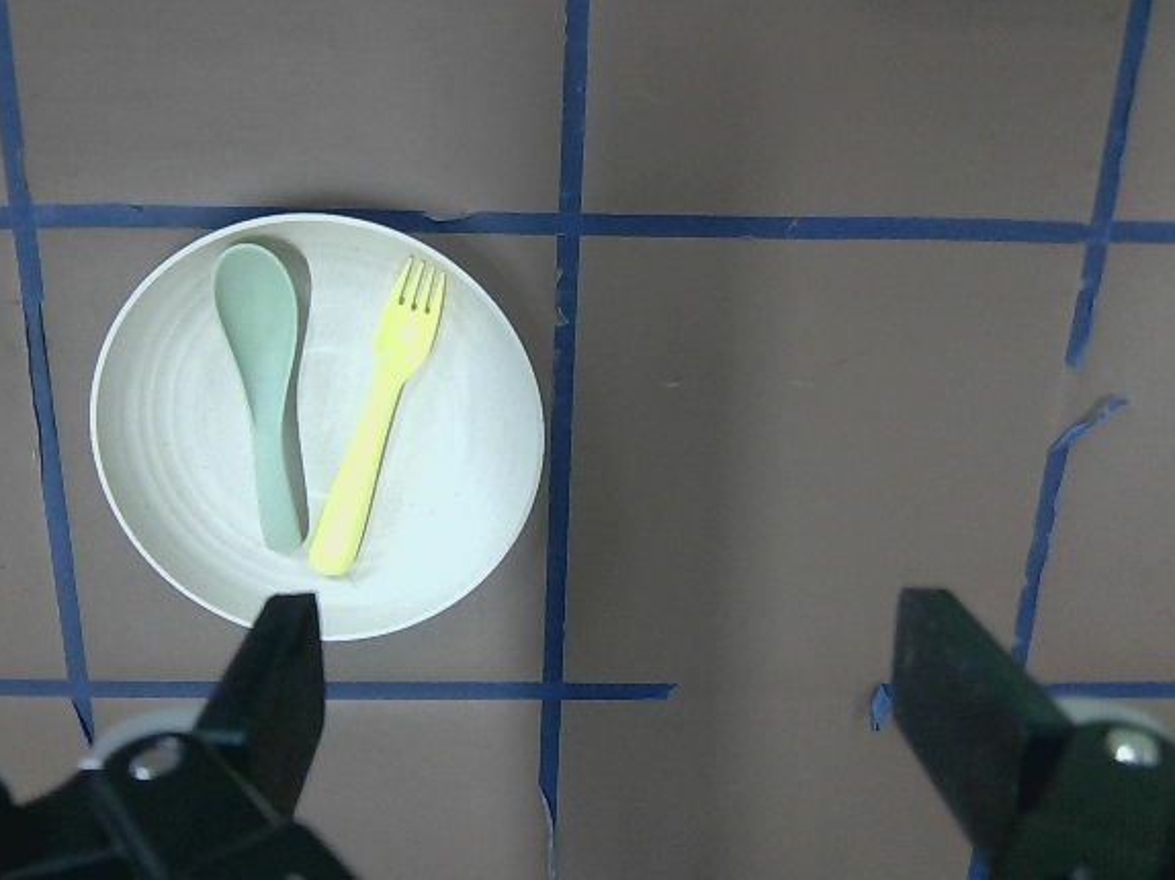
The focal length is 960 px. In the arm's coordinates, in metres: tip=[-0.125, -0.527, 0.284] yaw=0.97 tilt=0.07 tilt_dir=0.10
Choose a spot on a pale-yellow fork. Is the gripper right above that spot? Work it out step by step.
Pale-yellow fork: at (377, 424)
Where the gripper would land: (549, 311)
Error right in the image ~ -0.079 m
Error up in the image ~ -0.049 m
Image right, in the arm's axes = (cos(yaw), sin(yaw)) = (cos(0.97), sin(0.97)) = (0.565, 0.825)
Image up, in the arm's axes = (-sin(yaw), cos(yaw)) = (-0.825, 0.565)
Move = error right * image right + error up * image up = -0.079 * (0.565, 0.825) + (-0.049) * (-0.825, 0.565) = (-0.004, -0.093) m
Target = tip + move = (-0.125, -0.527) + (-0.004, -0.093) = (-0.129, -0.620) m
Distance to move = sqrt((-0.004)**2 + (-0.093)**2) = 0.093 m
Lined up (within 0.02 m)? 0.093 >= 0.02, so no
